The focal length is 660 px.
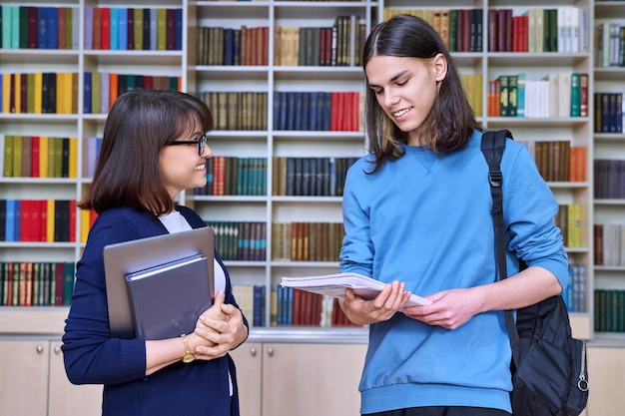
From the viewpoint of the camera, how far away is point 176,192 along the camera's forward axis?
1641 mm

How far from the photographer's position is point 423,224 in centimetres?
135

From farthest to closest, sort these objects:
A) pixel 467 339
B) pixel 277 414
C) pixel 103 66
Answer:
1. pixel 103 66
2. pixel 277 414
3. pixel 467 339

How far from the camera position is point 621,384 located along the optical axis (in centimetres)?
336

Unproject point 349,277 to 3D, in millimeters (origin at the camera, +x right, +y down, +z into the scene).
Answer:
(70, 130, 1220)

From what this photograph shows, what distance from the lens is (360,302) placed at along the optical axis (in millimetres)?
1338

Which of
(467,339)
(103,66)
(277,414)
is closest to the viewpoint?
(467,339)

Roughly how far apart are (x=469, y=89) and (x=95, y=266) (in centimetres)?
283

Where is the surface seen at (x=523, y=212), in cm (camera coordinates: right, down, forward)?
(42, 1, 131)

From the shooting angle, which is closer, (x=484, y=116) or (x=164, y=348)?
(x=164, y=348)

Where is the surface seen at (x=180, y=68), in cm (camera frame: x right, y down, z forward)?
(-82, -86, 405)

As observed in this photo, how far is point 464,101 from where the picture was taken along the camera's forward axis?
1.44 metres

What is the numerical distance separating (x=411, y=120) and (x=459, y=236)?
274mm

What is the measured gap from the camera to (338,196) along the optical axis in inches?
149

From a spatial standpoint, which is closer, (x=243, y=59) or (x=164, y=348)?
(x=164, y=348)

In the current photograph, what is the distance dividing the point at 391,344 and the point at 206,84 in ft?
9.88

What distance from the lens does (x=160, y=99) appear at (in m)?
1.54

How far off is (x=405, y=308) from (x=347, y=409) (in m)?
2.23

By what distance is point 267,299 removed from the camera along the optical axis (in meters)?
3.73

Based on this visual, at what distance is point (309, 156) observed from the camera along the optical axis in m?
4.04

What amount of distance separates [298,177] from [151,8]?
4.24ft

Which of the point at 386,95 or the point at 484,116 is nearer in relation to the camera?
the point at 386,95

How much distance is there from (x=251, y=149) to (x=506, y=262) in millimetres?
2850
